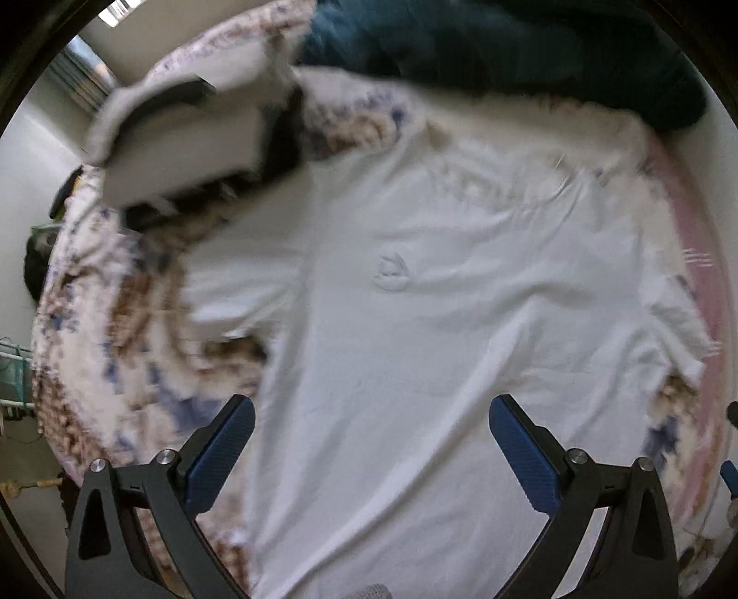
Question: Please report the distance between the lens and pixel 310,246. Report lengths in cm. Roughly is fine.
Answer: 28 cm

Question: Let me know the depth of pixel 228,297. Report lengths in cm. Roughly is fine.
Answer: 27 cm

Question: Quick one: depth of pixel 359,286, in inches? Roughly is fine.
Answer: 10 in

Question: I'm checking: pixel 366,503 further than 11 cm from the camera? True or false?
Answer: true

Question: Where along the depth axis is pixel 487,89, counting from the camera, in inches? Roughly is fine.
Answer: 11 in

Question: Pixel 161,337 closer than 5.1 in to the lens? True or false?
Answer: false

